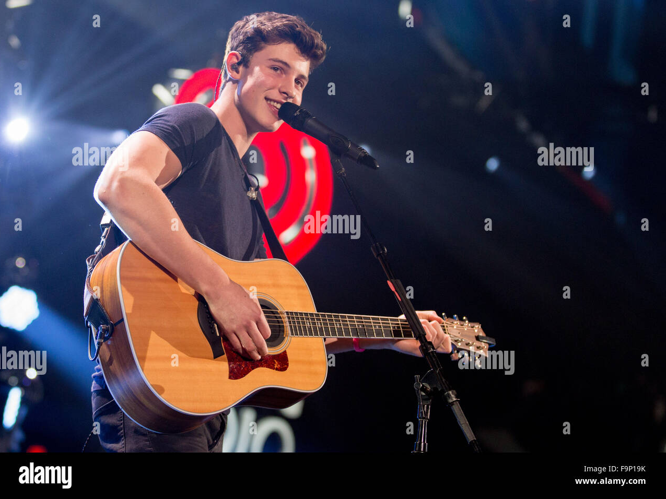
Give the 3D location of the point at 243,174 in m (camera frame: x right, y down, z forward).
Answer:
(-0.42, -0.35, 2.56)

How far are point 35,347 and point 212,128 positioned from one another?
149 cm

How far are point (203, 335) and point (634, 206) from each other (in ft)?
9.26

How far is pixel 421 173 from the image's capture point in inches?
132

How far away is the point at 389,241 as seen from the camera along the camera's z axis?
3262 mm

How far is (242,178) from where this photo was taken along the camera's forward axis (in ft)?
8.35

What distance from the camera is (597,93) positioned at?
3.46 m

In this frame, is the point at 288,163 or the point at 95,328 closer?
the point at 95,328

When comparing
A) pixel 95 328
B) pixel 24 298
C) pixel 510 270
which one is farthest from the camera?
pixel 510 270

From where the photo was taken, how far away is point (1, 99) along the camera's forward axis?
9.49 feet

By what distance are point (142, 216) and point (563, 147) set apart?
8.58 feet

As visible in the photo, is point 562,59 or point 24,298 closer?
point 24,298

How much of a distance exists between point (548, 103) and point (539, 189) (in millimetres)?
554

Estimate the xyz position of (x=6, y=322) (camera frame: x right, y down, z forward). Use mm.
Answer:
(-1654, 372, 2763)

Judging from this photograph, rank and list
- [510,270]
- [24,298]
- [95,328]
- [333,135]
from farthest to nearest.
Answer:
[510,270], [24,298], [333,135], [95,328]

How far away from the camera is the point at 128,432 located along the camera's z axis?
6.45 ft

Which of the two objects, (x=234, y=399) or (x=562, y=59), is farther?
(x=562, y=59)

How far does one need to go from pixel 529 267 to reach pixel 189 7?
8.27 feet

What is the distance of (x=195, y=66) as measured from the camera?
3.03 m

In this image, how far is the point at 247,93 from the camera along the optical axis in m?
2.68

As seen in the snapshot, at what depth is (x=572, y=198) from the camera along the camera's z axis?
341 centimetres

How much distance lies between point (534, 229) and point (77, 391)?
109 inches

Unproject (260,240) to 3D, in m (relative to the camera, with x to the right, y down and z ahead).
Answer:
(-0.35, -0.04, 2.63)
